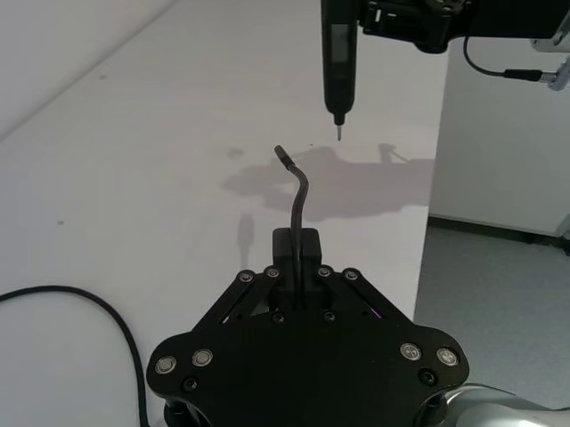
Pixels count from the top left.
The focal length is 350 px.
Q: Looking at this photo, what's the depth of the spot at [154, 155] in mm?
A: 411mm
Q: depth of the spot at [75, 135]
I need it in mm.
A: 440mm
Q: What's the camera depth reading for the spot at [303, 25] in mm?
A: 632mm
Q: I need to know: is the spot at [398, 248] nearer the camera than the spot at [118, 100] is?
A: Yes
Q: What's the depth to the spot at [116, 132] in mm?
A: 443mm
